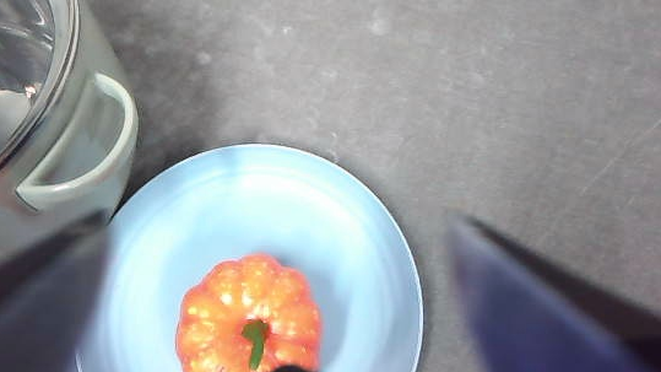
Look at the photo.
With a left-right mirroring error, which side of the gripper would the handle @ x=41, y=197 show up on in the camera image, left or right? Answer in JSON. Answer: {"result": "right"}
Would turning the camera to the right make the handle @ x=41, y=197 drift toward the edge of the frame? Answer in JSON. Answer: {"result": "yes"}
